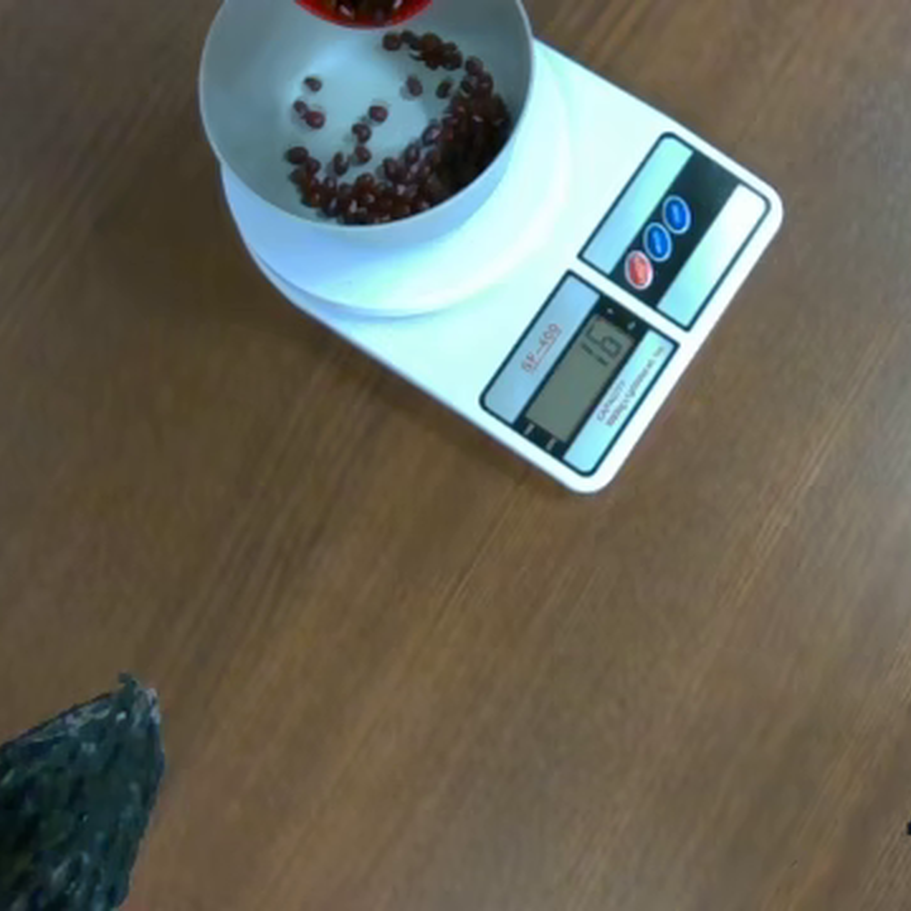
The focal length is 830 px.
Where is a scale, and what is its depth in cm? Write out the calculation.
Position in the image: (557, 304)
Opposite edges: (389, 369), (587, 72)
Size in pixels = sqrt((587 - 389)**2 + (369 - 72)**2) = 357 px
Physical size ~ 15.3 cm
Depth = focal length * physical size / size in pixels = 830 * 15.3 / 357 = 35.6 cm
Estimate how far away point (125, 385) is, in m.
0.364
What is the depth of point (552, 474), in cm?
33.1
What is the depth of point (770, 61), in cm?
37.2
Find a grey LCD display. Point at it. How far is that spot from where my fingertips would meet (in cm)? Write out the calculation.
Where the fingertips would meet: at (548, 748), depth ~ 9.5 cm
Grey LCD display: at (595, 355), depth ~ 33.6 cm
Ahead = object depth - fingertip depth = 33.6 - 9.5 = 24.1 cm
Right of the fingertips ~ 1.7 cm
Down from the fingertips ~ -7.5 cm
Total distance = sqrt(ahead**2 + right**2 + down**2) = sqrt(24.1**2 + 1.7**2 + (-7.5)**2) = 25.3 cm
